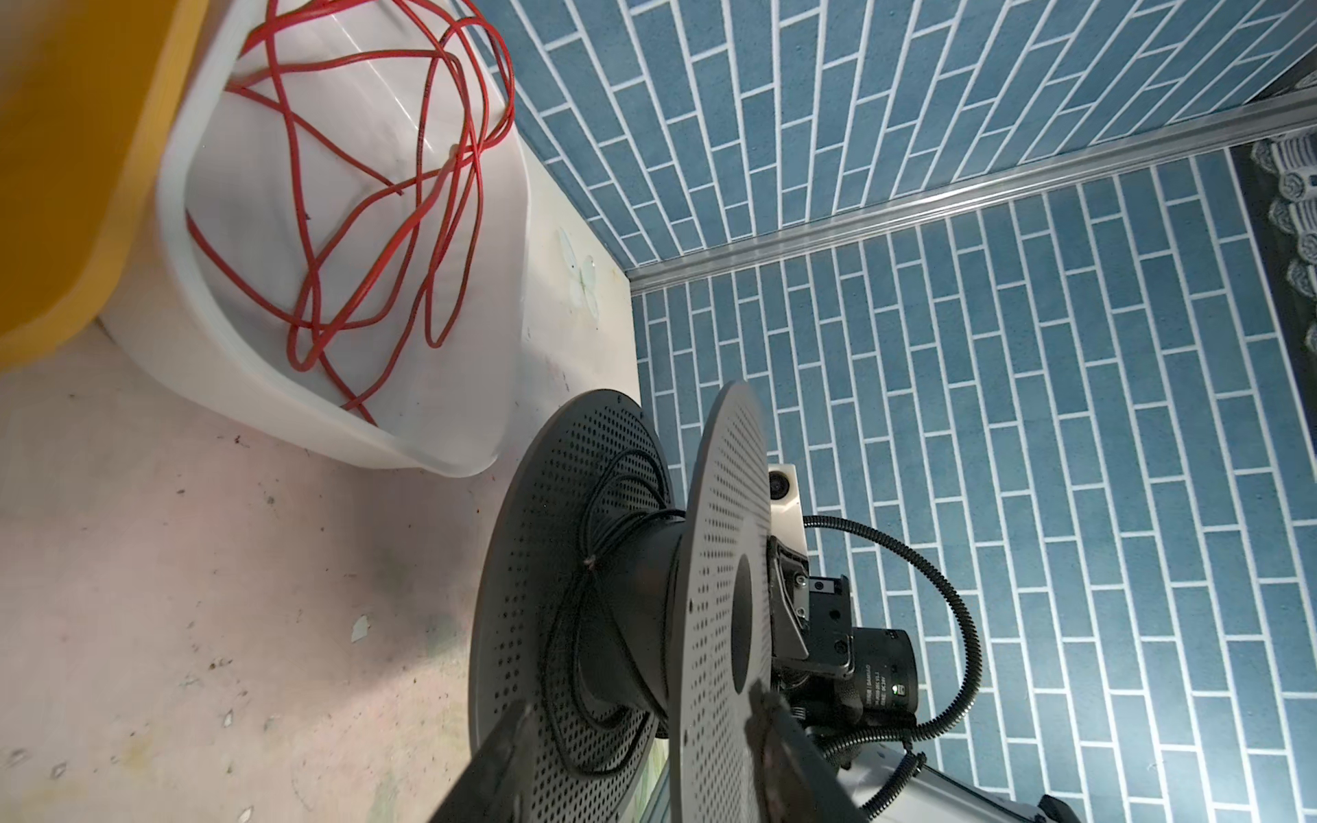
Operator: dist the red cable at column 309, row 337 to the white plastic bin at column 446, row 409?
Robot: 72 millimetres
